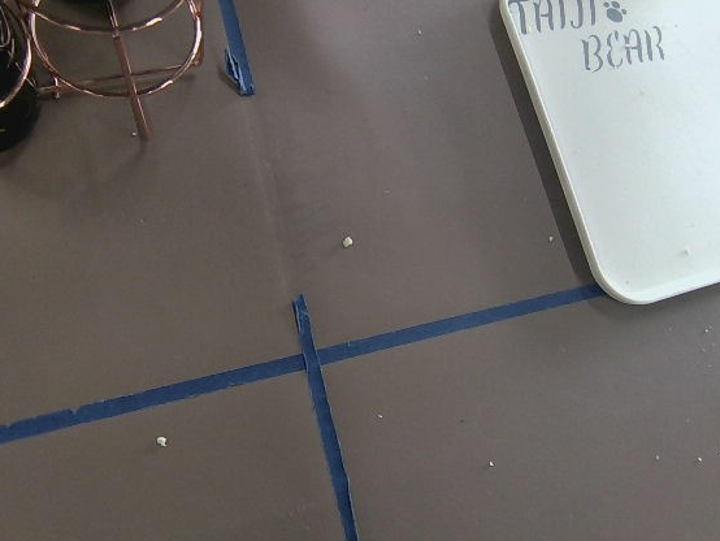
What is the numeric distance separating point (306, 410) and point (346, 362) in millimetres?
38

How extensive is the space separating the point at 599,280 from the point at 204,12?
1.056 feet

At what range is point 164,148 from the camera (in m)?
0.371

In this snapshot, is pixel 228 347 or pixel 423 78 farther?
pixel 423 78

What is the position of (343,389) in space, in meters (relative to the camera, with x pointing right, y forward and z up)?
(-0.010, 0.367, -0.072)

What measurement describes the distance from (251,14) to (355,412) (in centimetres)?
27.0

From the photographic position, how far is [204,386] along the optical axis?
13.66 inches

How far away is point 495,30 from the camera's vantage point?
0.453m

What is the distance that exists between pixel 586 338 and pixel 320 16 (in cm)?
28.8

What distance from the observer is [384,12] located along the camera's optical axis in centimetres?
43.2

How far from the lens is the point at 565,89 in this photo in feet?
1.500

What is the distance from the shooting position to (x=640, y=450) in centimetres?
40.8

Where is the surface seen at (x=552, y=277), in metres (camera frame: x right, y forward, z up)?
(0.133, 0.420, -0.005)

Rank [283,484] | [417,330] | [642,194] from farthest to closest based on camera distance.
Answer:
[642,194] → [417,330] → [283,484]

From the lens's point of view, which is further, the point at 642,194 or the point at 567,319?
the point at 642,194

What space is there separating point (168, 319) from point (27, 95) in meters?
0.147

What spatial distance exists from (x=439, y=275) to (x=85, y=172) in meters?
0.228

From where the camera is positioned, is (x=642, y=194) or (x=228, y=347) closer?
(x=228, y=347)

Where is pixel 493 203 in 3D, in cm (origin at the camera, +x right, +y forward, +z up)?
(9.2, 42.1, 4.6)

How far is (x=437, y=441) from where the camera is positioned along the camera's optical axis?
375 mm

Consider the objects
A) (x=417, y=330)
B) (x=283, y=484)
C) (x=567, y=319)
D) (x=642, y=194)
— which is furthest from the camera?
(x=642, y=194)

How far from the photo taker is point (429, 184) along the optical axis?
412 millimetres

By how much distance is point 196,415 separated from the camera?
34.3 cm
